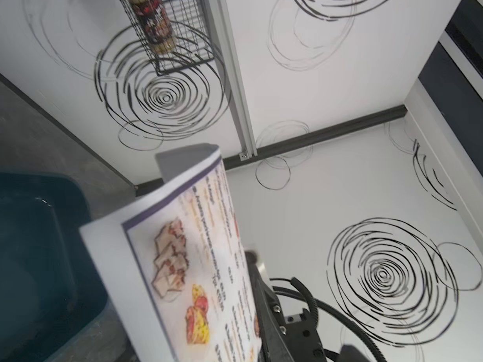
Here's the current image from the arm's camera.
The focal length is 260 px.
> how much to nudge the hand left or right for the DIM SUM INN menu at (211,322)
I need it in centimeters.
1.2cm to the left
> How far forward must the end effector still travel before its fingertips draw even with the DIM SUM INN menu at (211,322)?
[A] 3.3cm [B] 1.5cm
B
